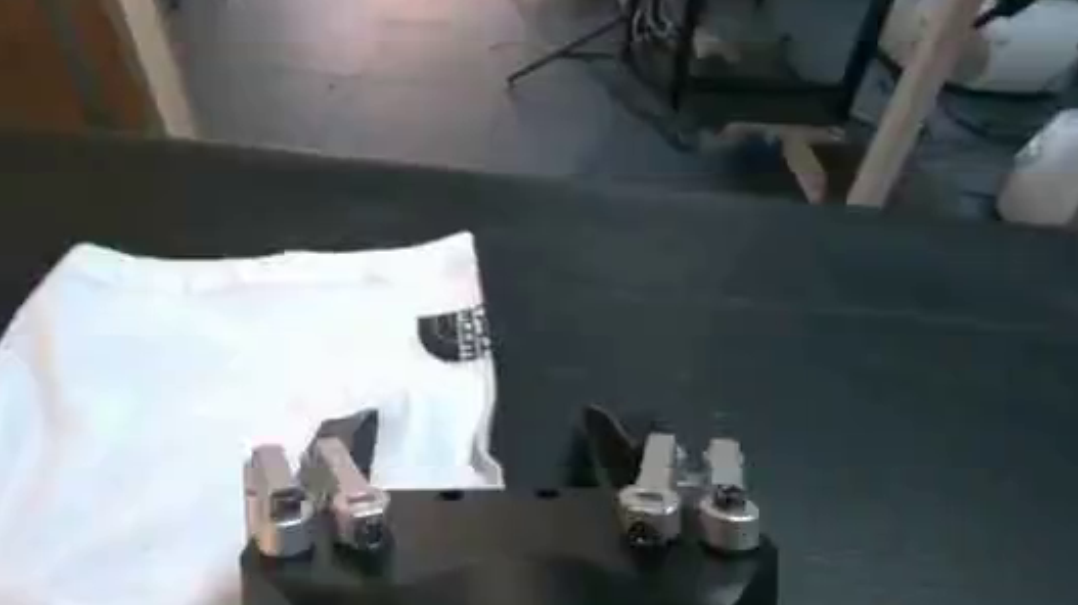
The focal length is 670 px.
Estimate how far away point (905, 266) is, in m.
0.29
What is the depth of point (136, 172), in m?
0.35
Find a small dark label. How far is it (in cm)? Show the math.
Pixel: (453, 334)
Opposite edges: (421, 343), (488, 330)
Apparent size = √((488 - 421)² + (343 - 330)²) = 68 px
Actual size ≈ 2.6 cm
Depth = focal length × actual size / apparent size = 670 × 2.6 / 68 = 25.6 cm
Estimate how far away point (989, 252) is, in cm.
29.3
